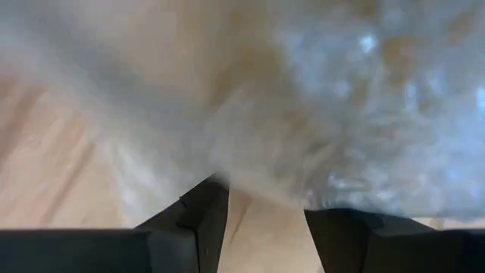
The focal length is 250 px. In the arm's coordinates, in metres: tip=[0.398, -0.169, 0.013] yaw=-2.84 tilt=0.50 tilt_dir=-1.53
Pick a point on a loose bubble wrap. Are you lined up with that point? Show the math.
Loose bubble wrap: at (250, 144)
Where the gripper would land: (263, 180)
Error right in the image: about -0.007 m
Error up in the image: about 0.018 m
Image right, in the arm's axes = (cos(yaw), sin(yaw)) = (cos(-2.84), sin(-2.84)) = (-0.955, -0.297)
Image up, in the arm's axes = (-sin(yaw), cos(yaw)) = (0.297, -0.955)
Move = error right * image right + error up * image up = -0.007 * (-0.955, -0.297) + 0.018 * (0.297, -0.955) = (0.012, -0.015) m
Goal = tip + move = (0.398, -0.169) + (0.012, -0.015) = (0.410, -0.184) m
Distance to move = sqrt(0.012^2 + (-0.015)^2) = 0.019 m
Lined up (within 0.02 m)? 0.019 < 0.02, so yes
